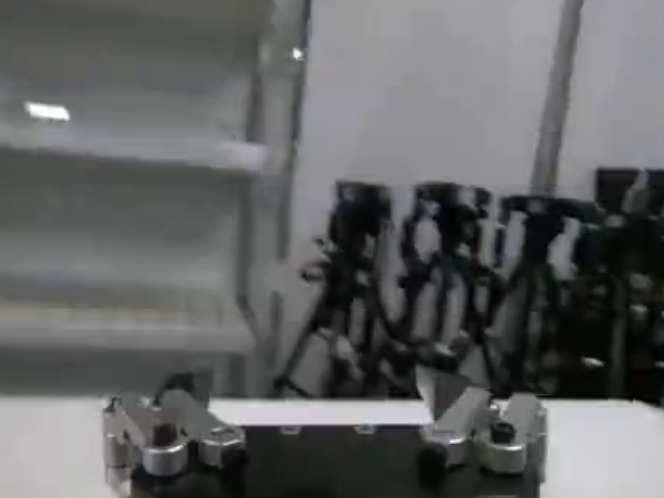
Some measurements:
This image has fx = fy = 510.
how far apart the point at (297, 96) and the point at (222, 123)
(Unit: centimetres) Approximately 53.0 cm.
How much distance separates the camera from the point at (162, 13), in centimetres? Approximately 124.5 cm.
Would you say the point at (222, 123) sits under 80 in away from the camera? Yes.
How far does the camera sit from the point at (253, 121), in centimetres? Approximately 135.9 cm.
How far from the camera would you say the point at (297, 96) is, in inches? Approximately 35.6 in.
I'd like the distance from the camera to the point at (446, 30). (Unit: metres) Approximately 1.711 m.
